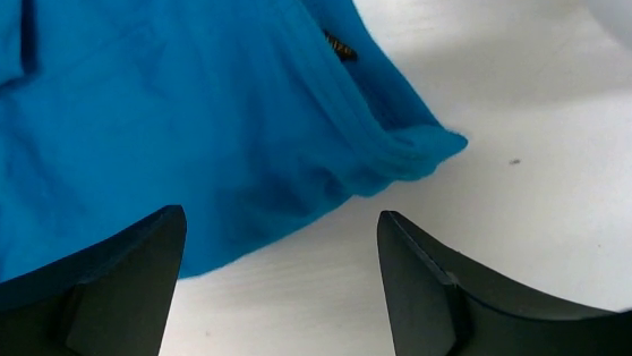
Advance the TCP 5 cm along its approach direction: would it remain short of the blue cloth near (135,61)?
yes
Sideways adjustment for the blue cloth? Measure in centimetres.
6.0 cm to the left
